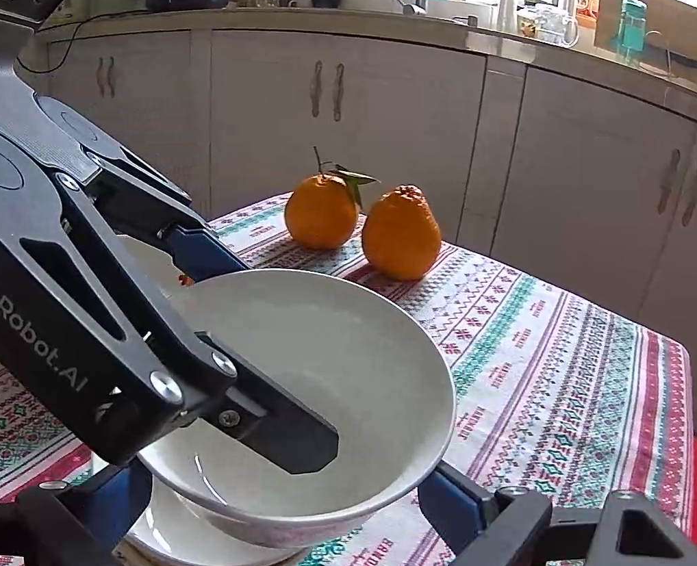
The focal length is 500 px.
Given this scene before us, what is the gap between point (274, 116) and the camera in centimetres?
131.5

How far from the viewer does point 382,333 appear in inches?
7.21

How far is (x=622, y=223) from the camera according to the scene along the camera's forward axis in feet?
3.294

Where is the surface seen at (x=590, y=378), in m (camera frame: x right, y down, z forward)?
(0.225, 0.081, 0.427)

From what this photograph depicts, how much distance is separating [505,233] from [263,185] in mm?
679

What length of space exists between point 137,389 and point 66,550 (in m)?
0.032

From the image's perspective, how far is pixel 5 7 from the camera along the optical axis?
0.359ft

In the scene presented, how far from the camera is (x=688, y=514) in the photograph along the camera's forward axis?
28.7cm

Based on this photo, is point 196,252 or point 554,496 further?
point 554,496

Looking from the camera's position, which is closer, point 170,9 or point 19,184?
point 19,184

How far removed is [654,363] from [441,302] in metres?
0.243

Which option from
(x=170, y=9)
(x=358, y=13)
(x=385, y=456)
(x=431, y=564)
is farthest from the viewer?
(x=170, y=9)

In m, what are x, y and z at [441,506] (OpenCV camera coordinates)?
(0.024, 0.054, 0.116)

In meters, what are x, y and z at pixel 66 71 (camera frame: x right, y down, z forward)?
(-1.031, -0.844, 1.611)

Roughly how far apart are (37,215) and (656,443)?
0.436 metres

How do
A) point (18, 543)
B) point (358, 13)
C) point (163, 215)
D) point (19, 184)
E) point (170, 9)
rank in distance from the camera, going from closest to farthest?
1. point (18, 543)
2. point (19, 184)
3. point (163, 215)
4. point (358, 13)
5. point (170, 9)

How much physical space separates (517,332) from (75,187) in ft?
1.414

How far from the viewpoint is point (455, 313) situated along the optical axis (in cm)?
48.8

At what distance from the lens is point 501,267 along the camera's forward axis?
0.595m

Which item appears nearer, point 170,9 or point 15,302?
point 15,302

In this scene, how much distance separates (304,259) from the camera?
0.547 m

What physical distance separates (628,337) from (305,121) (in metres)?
1.004

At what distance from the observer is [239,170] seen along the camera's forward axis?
143.7 centimetres
